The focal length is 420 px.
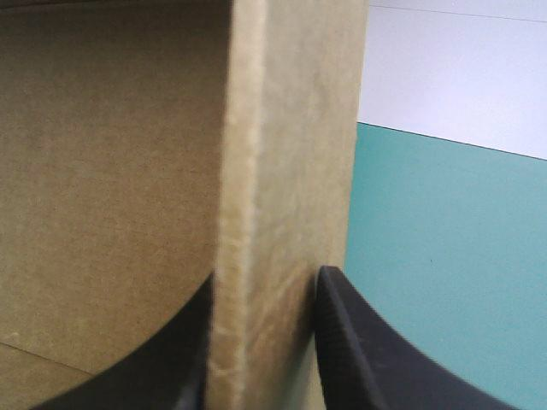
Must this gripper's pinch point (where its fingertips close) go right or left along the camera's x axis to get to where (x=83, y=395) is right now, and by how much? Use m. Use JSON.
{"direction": "left", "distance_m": 0.028}

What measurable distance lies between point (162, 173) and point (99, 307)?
0.073 metres

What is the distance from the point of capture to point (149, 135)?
190mm

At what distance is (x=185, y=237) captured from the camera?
0.616 ft

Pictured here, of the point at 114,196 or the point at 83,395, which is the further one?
the point at 114,196

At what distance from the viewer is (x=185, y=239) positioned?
188mm

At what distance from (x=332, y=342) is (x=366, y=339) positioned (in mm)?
16

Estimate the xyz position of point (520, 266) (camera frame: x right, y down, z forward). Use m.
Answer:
(0.306, 0.101, 0.527)

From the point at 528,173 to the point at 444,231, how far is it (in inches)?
6.20

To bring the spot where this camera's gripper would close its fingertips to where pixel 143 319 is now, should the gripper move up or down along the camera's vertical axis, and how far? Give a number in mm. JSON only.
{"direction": "down", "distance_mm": 30}

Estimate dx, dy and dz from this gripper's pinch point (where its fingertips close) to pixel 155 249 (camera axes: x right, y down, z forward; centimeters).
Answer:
(-5.5, -0.3, 7.0)

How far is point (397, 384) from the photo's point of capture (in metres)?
0.066

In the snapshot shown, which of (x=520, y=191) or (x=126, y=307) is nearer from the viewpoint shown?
(x=126, y=307)

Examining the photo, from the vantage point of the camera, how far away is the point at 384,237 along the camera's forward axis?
57.9 centimetres

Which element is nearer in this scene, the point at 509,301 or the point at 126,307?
the point at 126,307

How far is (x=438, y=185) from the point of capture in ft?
2.025

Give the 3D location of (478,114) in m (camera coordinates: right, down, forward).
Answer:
(0.315, -0.108, 0.653)

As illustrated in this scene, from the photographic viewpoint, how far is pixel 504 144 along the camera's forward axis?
634 mm

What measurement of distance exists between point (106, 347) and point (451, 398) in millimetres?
181

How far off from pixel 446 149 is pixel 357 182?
14.8cm

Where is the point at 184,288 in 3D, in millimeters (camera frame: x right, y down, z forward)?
(-40, 46, 189)

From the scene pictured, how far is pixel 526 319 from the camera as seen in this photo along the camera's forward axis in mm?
488

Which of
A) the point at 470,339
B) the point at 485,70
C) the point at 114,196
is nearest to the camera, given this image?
the point at 114,196

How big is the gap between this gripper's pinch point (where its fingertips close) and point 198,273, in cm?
7.3

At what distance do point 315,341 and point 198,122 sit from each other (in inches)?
4.18

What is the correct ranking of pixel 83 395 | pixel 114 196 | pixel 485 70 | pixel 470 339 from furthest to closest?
pixel 485 70
pixel 470 339
pixel 114 196
pixel 83 395

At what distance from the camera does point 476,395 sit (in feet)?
0.208
